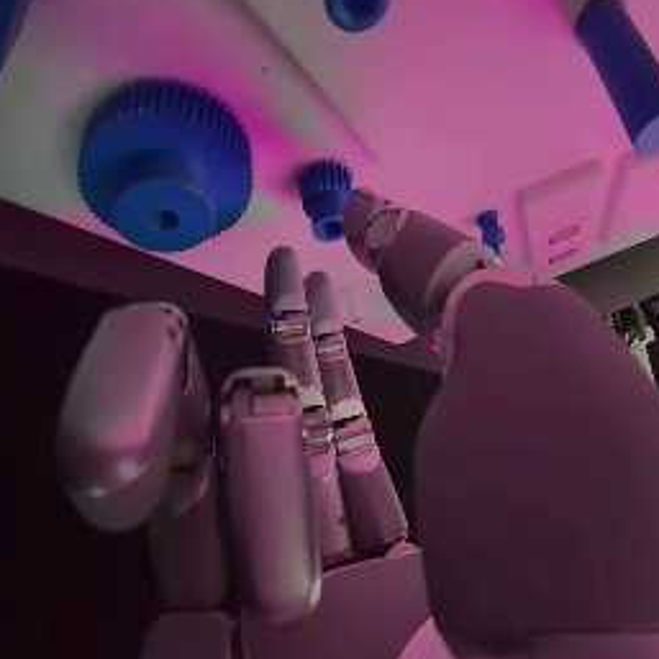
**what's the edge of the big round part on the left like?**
it's ridged all the way around with lots of small, evenly spaced teeth.

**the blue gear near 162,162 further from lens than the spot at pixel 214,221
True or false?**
False.

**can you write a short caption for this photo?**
a robotic hand reaches toward blue plastic parts on a pale surface under pink light.

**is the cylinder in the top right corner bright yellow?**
no, the cylinder in the top right corner is blue.

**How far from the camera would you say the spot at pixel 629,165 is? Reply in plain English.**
The camera's distance to the spot at pixel 629,165 comes out to 13.4 centimeters.

